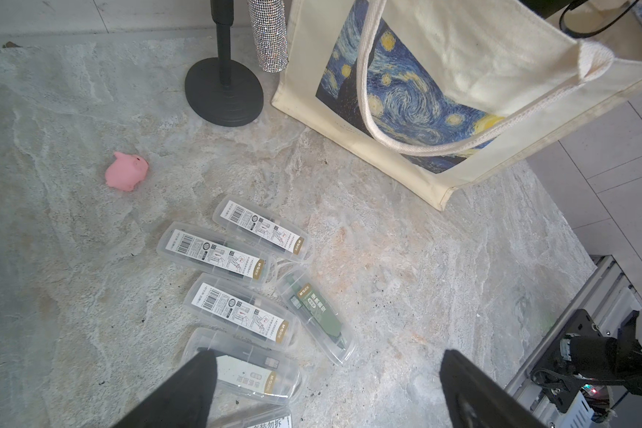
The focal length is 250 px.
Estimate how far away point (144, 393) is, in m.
0.248
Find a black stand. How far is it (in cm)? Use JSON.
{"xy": [224, 89], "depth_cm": 37.0}
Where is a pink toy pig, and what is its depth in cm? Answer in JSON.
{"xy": [125, 173], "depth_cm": 28.8}
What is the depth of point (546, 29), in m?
0.176
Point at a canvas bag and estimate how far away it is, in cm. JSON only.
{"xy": [468, 59], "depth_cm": 21.7}
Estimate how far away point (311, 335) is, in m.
0.315
